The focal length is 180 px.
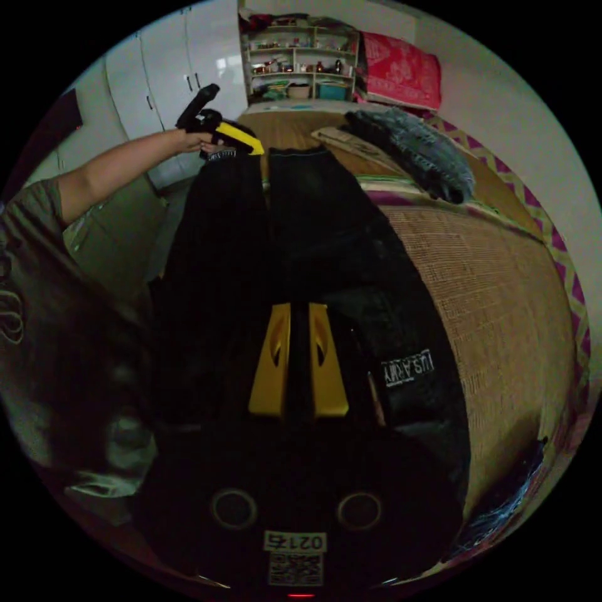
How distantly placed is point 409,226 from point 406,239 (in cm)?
4.6

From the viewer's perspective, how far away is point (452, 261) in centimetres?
28.8

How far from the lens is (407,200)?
36.1 centimetres

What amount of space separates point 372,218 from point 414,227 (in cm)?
10.8

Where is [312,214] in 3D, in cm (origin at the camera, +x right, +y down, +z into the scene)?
(2.4, -16.7, 29.9)

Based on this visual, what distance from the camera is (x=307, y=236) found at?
0.28 m

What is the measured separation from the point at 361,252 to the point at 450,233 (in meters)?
0.27

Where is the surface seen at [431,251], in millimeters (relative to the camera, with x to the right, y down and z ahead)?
(271, -112, 296)

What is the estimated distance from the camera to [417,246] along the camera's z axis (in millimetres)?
300

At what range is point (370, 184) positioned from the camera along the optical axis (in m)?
0.36

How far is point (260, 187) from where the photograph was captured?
0.33 metres

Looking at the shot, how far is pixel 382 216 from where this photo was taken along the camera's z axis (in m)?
0.31

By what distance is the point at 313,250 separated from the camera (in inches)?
10.57

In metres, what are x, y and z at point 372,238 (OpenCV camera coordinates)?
(0.128, -0.119, 0.283)

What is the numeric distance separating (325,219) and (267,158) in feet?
0.96

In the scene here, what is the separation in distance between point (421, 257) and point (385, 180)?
0.24 metres

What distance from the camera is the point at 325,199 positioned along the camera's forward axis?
1.034 feet

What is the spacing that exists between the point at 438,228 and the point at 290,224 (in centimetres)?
34.2
